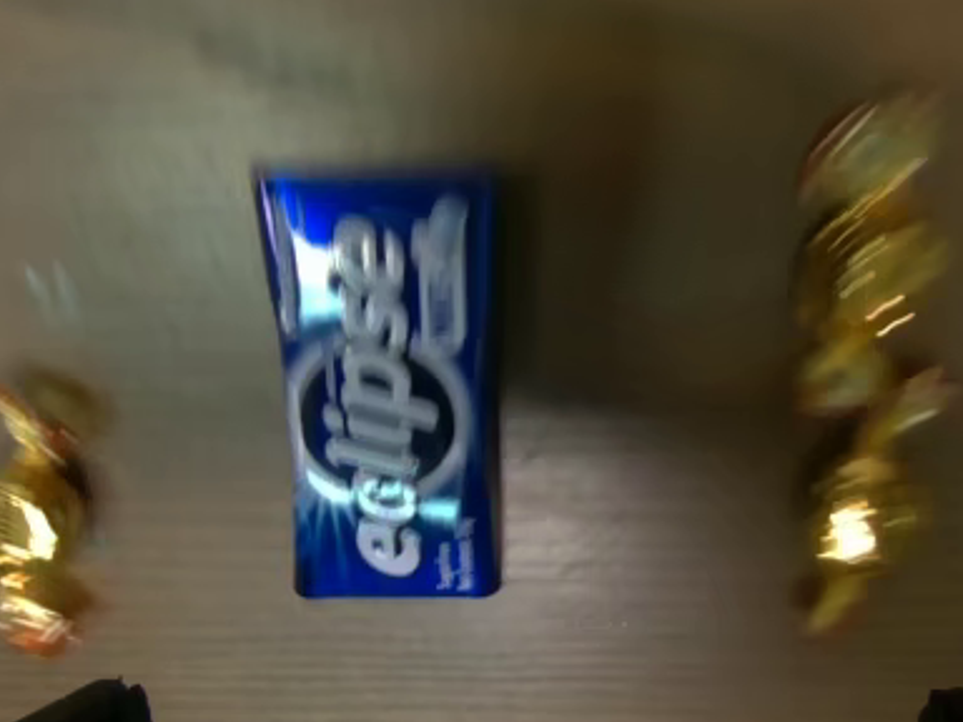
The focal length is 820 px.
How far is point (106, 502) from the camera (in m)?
0.167
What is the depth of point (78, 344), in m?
0.158
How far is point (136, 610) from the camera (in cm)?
17.5
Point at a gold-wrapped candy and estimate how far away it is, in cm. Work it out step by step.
Location: (26, 507)
Edge pixels: (17, 648), (33, 371)
Apparent span = √((33 − 17)² + (648 − 371)²) = 277 px
Real span ≈ 5.7 cm
Distance = focal length × real span / apparent span = 820 × 5.7 / 277 = 16.9 cm
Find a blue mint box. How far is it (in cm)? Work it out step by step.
Location: (377, 239)
Edge pixels: (374, 177), (380, 596)
Apparent span = √((380 − 374)² + (596 − 177)²) = 419 px
Real span ≈ 7.3 cm
Distance = focal length × real span / apparent span = 820 × 7.3 / 419 = 14.3 cm
